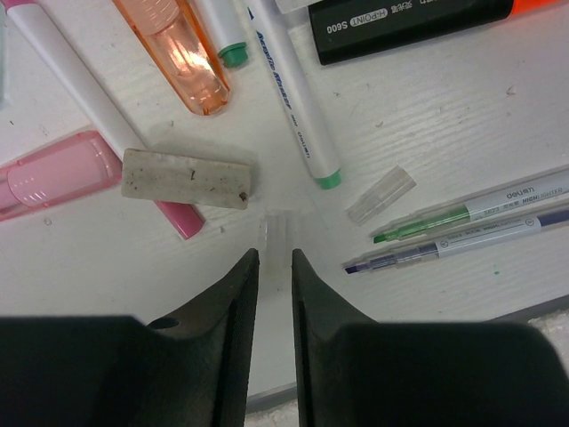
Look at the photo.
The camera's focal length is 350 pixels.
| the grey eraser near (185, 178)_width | 2.0 centimetres |
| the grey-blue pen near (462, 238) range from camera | 16.6 centimetres |
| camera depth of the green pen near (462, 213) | 16.2 centimetres |
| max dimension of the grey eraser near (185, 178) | 5.3 centimetres |
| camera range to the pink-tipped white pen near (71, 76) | 14.6 centimetres |
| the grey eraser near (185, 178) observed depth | 14.8 centimetres |
